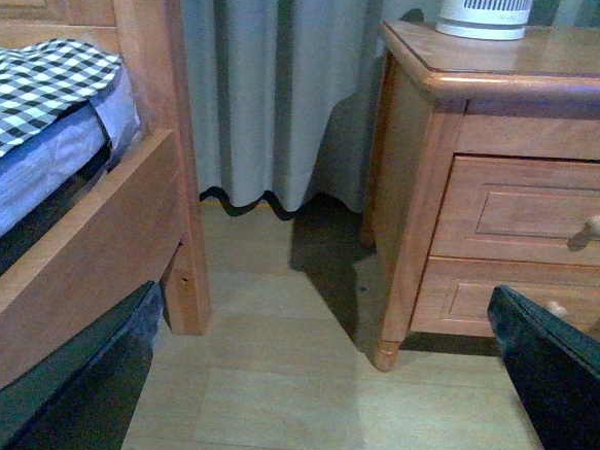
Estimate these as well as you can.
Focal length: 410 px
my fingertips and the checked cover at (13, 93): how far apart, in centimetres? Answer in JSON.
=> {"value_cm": 34.0}
